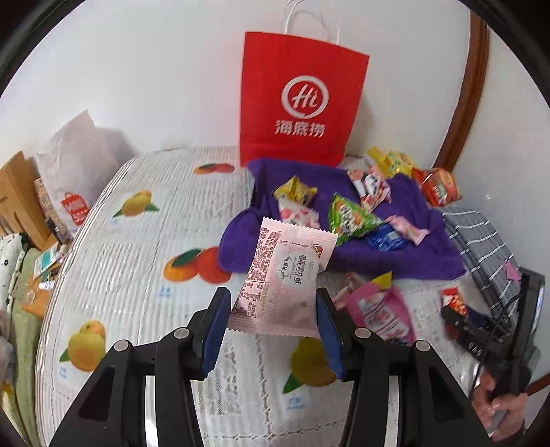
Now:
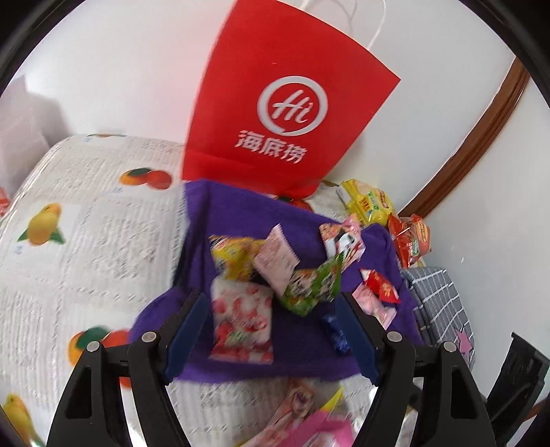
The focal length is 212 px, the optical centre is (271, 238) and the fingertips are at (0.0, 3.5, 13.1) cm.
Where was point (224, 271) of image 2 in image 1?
[285, 197]
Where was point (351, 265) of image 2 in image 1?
[383, 201]
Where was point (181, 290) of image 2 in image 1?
[257, 209]
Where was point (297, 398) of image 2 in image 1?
[351, 281]
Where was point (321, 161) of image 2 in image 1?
[338, 131]
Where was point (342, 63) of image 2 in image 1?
[326, 59]
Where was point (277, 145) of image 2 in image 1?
[303, 126]
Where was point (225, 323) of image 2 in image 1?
[290, 221]
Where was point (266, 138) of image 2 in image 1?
[294, 123]
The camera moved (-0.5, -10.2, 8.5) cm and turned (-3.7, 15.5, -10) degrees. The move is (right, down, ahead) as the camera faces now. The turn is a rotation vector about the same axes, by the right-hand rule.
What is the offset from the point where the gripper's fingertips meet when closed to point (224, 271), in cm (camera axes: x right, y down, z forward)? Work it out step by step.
Same point in image 1: (285, 197)
Lens distortion: small
With the camera's turn undone = (285, 197) rotated by (3.7, -15.5, 10) degrees = (236, 180)
Shift in y = 180 - 271 = -91 px
Pixels from centre = 180 - 238 = -58 px
Depth = (focal length * move down - pixels from centre * move ahead) / shift = (212 * (-10.2) - (-58) * 8.5) / (-91) = (-2162.4 - (-493)) / (-91) = -1669.4 / (-91) = 18.3 cm
Right of the camera = (x - centre x) * depth / focal length = (224 - 271) * 18.3 / 212 = -4.1 cm
Down from the camera = (y - centre y) * depth / focal length = (271 - 238) * 18.3 / 212 = 2.8 cm
From the fingertips = (right, down, depth) - fingertips = (-4.1, 2.8, 18.3) - (0.0, 3.5, 13.1) = (-4.1, -0.7, 5.2) cm
Between the fingers? no
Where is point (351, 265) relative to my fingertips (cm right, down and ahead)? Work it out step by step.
Same point in image 1: (383, 201)
Lens distortion: noticeable, but triangulation still works here
With the camera's turn undone = (383, 201) rotated by (3.7, -15.5, 10) degrees = (324, 205)
Shift in y = 205 - 265 = -60 px
Pixels from centre = 205 - 238 = -33 px
Depth = (focal length * move down - pixels from centre * move ahead) / shift = (212 * (-10.2) - (-33) * 8.5) / (-60) = (-2162.4 - (-280.5)) / (-60) = -1881.9 / (-60) = 31.4 cm
Right of the camera ≈ 12.5 cm
Down from the camera ≈ 4.2 cm
From the fingertips = (right, down, depth) - fingertips = (12.5, 4.2, 31.4) - (0.0, 3.5, 13.1) = (12.5, 0.7, 18.3) cm
Between the fingers? no
